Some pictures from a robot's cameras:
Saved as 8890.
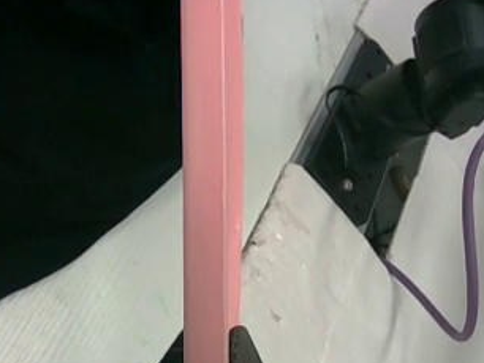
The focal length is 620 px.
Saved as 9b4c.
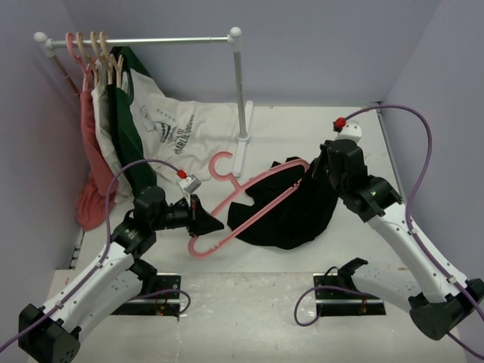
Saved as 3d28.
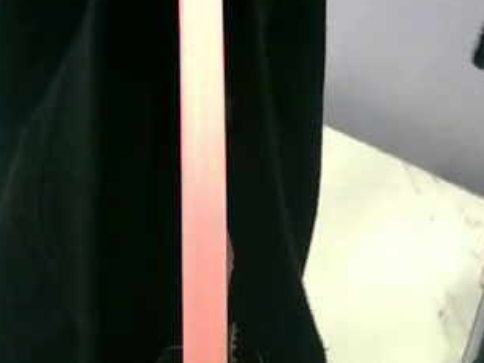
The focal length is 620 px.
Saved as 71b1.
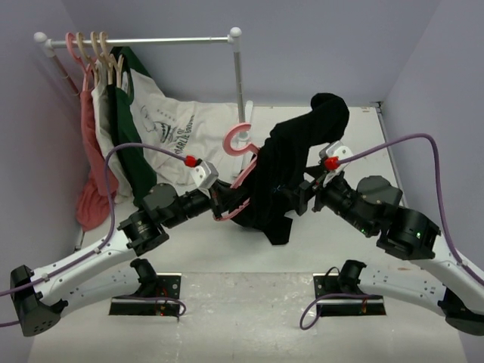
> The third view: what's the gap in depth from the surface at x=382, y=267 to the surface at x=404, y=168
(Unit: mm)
The gap is 133 mm.
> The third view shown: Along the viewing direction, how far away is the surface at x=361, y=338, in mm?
It's 530 mm away.
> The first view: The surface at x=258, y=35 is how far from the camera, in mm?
Around 509 mm.
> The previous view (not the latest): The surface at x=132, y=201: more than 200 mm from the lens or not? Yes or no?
No.
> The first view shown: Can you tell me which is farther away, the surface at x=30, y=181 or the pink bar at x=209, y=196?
I'd go with the surface at x=30, y=181.
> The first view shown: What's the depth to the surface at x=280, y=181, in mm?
Somewhere near 458 mm.
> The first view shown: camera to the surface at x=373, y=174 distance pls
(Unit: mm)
Somewhere near 538 mm.
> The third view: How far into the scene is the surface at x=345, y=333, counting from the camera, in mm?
I'd estimate 532 mm.
